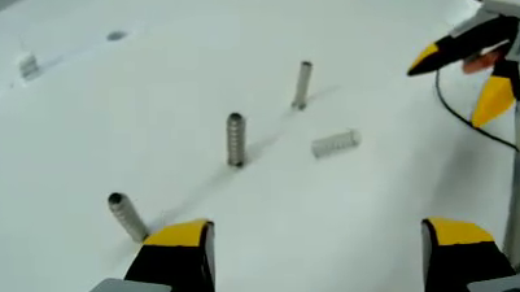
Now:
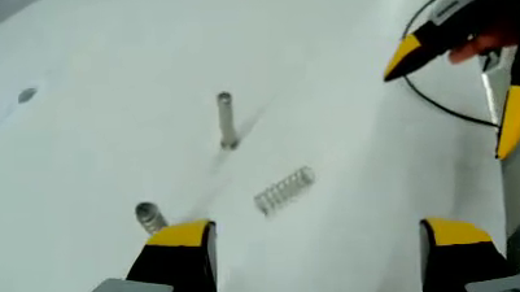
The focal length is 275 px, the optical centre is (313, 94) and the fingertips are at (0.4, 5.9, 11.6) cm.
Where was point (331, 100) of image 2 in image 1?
[379, 94]
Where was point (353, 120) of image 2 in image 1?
[393, 110]
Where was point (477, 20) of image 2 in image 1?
[487, 39]
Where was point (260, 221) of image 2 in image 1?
[311, 163]
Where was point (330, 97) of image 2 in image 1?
[379, 92]
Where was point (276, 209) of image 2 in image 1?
[326, 157]
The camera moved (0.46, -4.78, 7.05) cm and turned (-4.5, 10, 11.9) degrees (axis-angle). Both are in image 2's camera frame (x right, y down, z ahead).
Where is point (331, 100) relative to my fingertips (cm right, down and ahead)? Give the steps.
In image 1: (379, 94)
Lens distortion: small
With the camera's turn undone = (379, 94) rotated by (4.5, -10, -11.9) degrees = (327, 64)
Parallax in y = 64 - 100 = -36 px
Pixels from centre = 64 - 94 = -30 px
Depth = (focal length * move down - pixels from centre * move ahead) / parallax = (275 * (-4.78) - (-30) * 7.05) / (-36) = (-1314.5 - (-211.5)) / (-36) = -1103 / (-36) = 30.6 cm
Right of the camera = (x - centre x) * depth / focal length = (331 - 313) * 30.6 / 275 = 2.0 cm
Down from the camera = (y - centre y) * depth / focal length = (100 - 94) * 30.6 / 275 = 0.7 cm
From the fingertips = (right, down, depth) - fingertips = (2.0, 0.7, 30.6) - (0.4, 5.9, 11.6) = (1.6, -5.2, 19.0) cm
Between the fingers? no
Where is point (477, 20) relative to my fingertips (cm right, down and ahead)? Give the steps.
In image 1: (487, 39)
Lens distortion: too large to triangulate
Depth: about 20.8 cm
Right of the camera: about 14.7 cm
Down from the camera: about -6.6 cm
From the fingertips = (right, down, depth) - fingertips = (14.7, -6.6, 20.8) - (0.4, 5.9, 11.6) = (14.3, -12.5, 9.2) cm
Between the fingers? no
